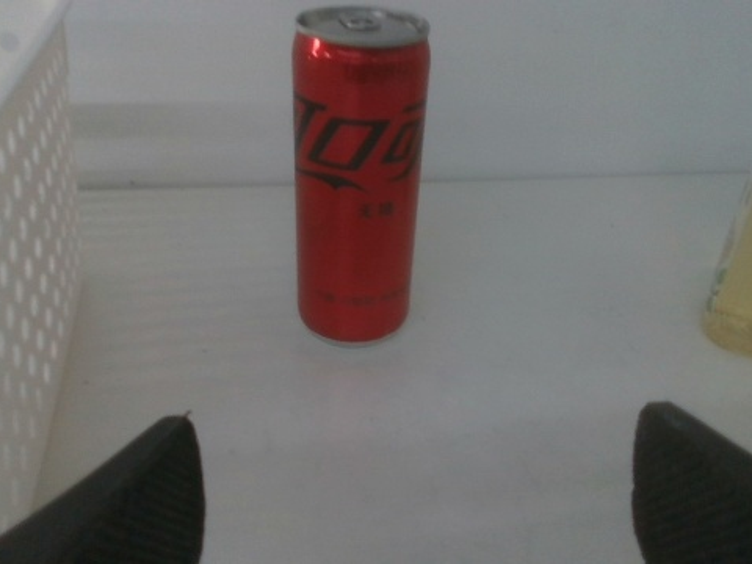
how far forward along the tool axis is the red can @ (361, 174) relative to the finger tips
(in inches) 7 inches
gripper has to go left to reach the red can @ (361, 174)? yes
